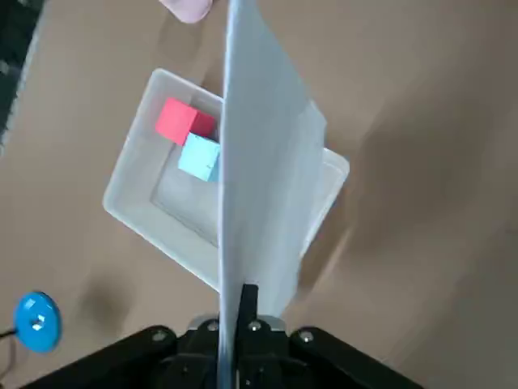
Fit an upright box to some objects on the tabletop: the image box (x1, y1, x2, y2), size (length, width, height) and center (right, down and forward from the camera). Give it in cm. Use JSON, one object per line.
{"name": "pink object", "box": [155, 98, 215, 146], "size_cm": [6.9, 6.1, 6.4], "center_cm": [-11.7, -11.5, 52.7]}

